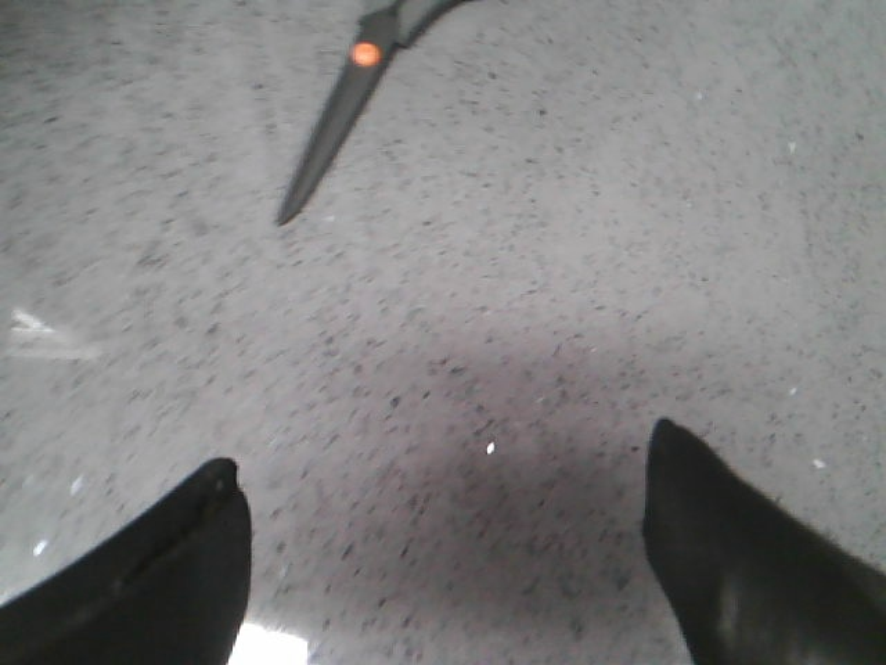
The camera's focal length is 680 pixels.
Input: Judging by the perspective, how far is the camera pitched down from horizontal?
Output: 72 deg.
